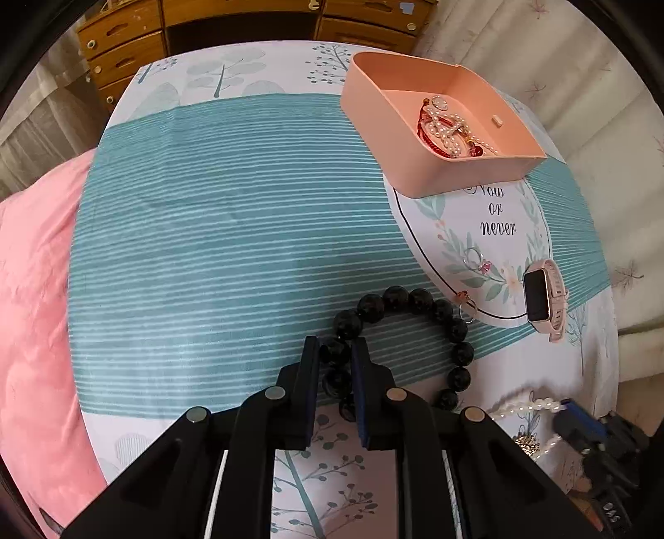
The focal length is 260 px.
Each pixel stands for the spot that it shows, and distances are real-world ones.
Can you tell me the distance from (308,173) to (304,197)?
0.75 inches

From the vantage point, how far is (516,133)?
17.8 centimetres

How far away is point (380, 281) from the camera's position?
0.145 metres

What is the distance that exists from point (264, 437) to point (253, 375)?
6.7 cm

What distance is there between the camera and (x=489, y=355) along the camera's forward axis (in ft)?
0.486

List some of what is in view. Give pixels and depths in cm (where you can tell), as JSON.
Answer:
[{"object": "pink watch", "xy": [544, 297], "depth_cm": 14.8}, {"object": "black bead bracelet", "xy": [415, 299]}, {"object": "pink tray", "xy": [419, 166], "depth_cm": 13.3}, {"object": "ring", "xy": [475, 259]}]

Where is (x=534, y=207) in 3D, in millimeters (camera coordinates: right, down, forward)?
(220, -80, 202)

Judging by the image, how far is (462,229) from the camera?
0.549 ft

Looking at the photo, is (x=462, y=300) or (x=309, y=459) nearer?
(x=309, y=459)

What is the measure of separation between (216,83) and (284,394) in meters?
0.248

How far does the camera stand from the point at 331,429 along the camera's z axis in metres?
0.120

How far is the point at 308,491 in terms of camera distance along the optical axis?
0.108 meters

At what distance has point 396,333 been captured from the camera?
0.139 meters

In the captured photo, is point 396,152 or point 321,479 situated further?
point 396,152

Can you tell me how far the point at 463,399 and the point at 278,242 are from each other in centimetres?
15.2

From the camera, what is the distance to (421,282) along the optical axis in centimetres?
15.0

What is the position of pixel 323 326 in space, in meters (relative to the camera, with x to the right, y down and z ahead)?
(-0.003, 0.024, 0.132)

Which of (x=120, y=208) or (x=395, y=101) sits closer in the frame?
(x=120, y=208)
